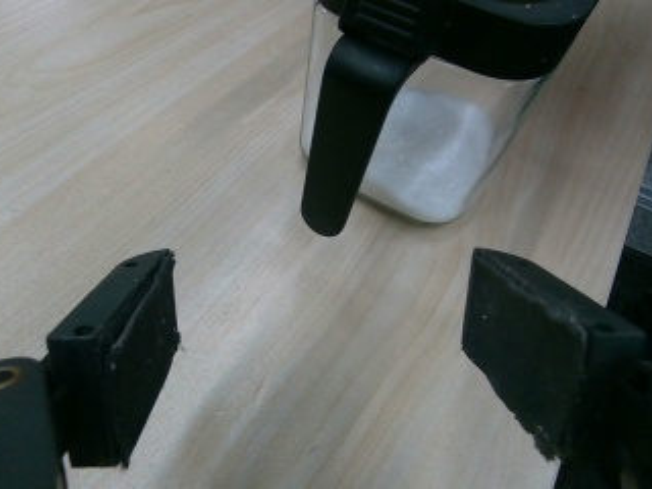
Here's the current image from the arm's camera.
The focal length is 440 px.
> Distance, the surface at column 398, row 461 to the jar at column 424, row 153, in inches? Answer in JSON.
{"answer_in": 3.7}
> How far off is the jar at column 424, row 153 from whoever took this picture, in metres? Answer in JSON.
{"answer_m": 0.148}
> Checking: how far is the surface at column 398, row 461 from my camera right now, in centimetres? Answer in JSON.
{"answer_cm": 12.7}
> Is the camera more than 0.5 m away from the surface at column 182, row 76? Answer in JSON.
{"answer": false}
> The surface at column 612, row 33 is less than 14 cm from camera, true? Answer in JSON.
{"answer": false}
